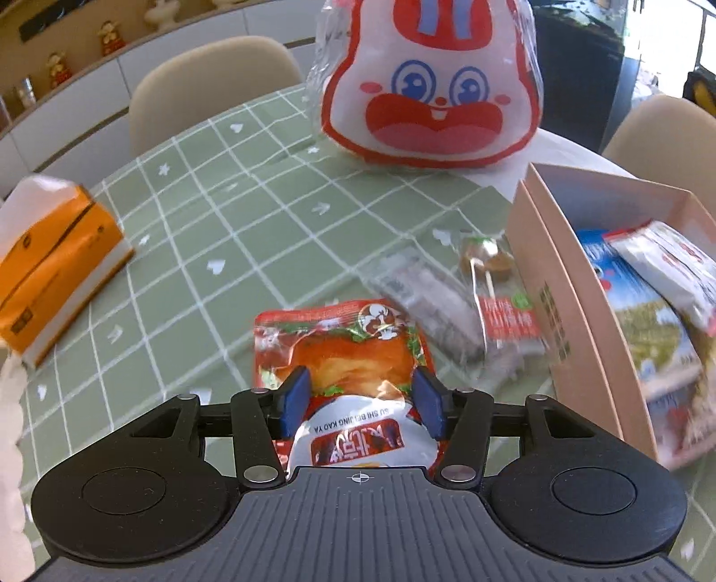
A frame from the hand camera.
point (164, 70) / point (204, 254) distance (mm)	545
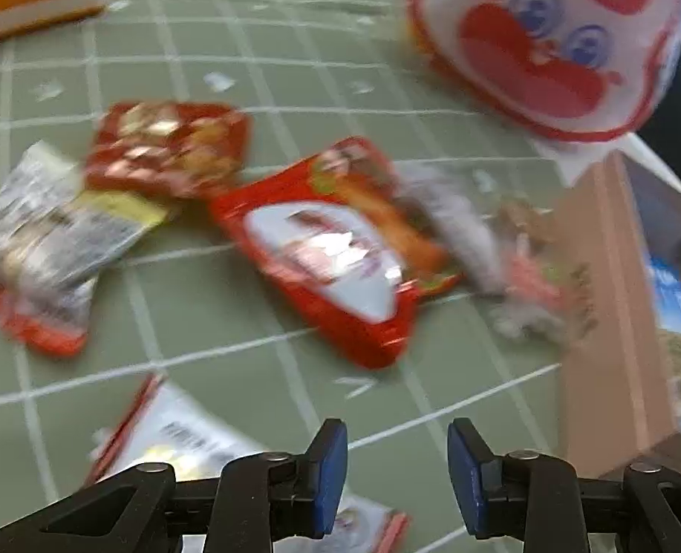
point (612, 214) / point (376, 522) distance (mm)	202
